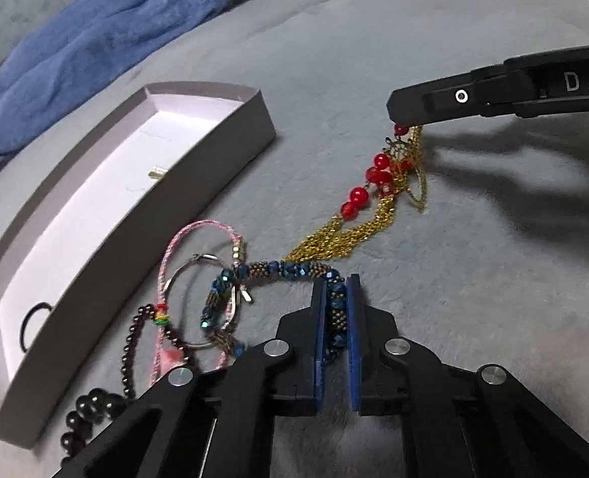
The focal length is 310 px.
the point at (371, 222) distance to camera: 14 cm
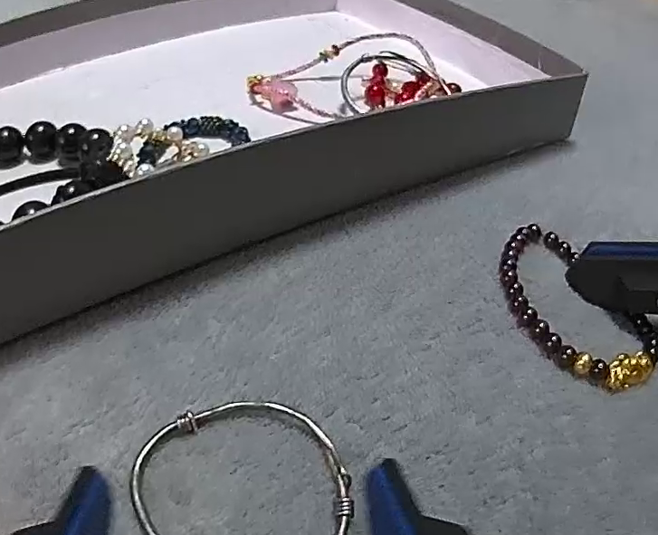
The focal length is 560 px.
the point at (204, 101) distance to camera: 24 cm
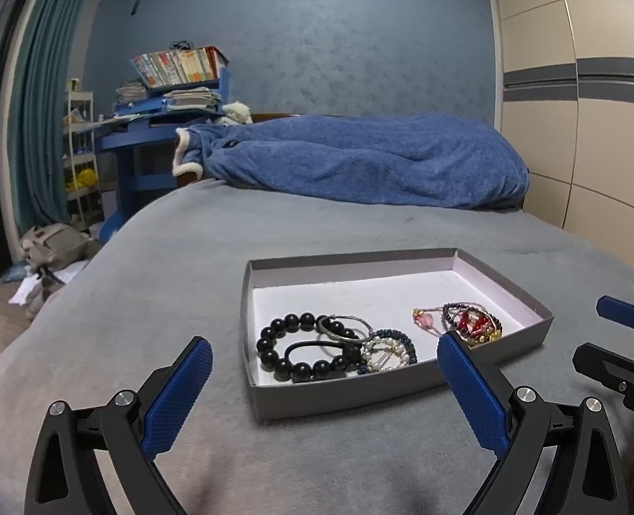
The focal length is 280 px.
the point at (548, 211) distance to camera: 125 cm
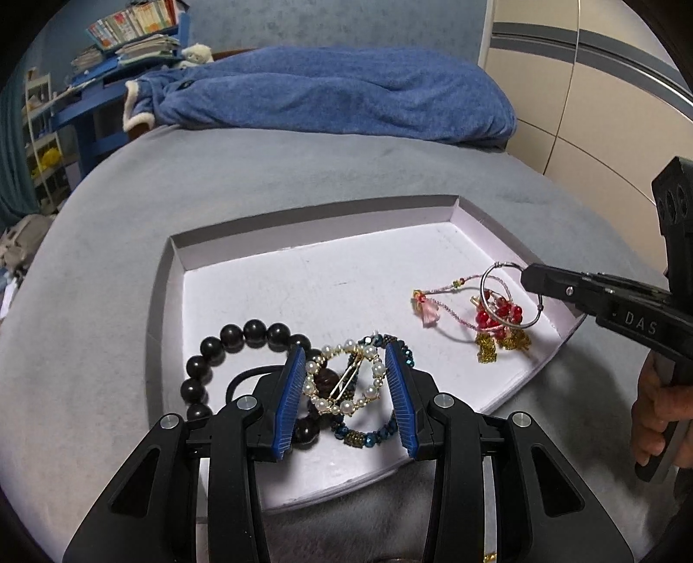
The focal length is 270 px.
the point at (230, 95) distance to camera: 60 cm
